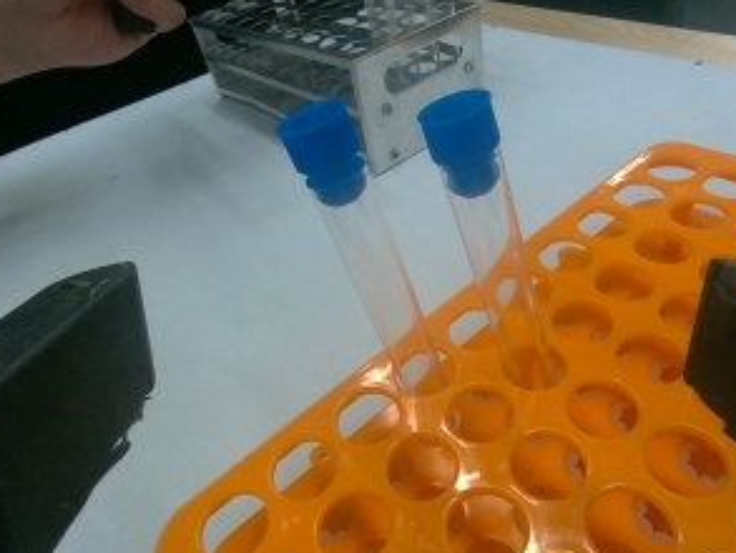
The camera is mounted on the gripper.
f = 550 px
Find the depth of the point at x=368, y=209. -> 12.8 centimetres or so.
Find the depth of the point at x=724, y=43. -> 43.8 centimetres or so.
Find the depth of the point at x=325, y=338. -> 25.3 centimetres or so.
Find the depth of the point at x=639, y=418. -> 13.8 centimetres or so.
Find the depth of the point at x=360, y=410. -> 18.3 centimetres or so.
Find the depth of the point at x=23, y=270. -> 35.6 centimetres or so.
